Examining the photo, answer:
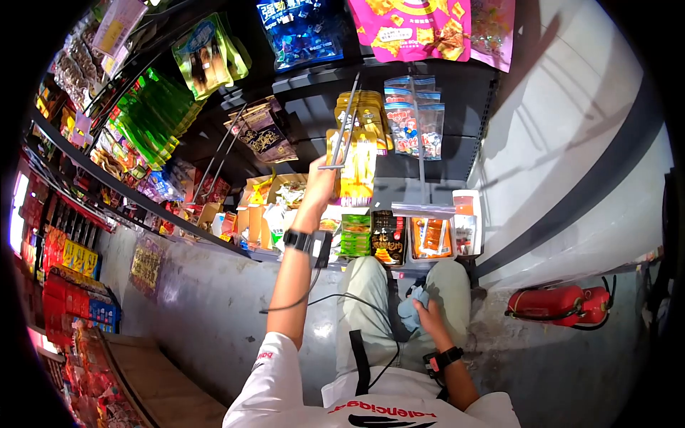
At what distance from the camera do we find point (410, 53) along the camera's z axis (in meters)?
0.212

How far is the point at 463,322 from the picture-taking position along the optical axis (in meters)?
0.510

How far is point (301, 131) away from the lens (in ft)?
2.337

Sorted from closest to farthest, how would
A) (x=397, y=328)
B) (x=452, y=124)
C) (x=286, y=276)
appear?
(x=286, y=276)
(x=452, y=124)
(x=397, y=328)

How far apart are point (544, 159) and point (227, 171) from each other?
4.359 ft

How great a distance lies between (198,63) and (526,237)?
0.794 m

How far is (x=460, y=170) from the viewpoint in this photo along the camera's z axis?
0.804 metres

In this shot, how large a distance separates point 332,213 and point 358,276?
0.827 ft

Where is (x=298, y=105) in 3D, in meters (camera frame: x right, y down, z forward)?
(-0.153, -0.377, 0.617)

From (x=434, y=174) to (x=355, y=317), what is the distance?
65.7 centimetres

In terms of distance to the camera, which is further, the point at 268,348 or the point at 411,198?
the point at 411,198

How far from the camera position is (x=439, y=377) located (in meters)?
0.405

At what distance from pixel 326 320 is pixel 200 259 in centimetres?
97.1

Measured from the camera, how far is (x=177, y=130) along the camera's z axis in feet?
1.578

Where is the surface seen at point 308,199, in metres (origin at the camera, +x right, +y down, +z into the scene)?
(-0.068, -0.042, 0.391)

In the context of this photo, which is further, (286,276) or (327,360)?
(327,360)

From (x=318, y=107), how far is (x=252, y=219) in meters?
0.580

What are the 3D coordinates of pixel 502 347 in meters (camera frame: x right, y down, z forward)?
(0.703, 0.558, 0.671)

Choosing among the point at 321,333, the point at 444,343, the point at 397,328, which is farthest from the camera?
the point at 321,333

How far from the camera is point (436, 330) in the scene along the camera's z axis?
463mm

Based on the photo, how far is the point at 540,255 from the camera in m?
0.315

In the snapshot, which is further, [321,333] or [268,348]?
[321,333]

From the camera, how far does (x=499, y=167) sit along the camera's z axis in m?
0.543
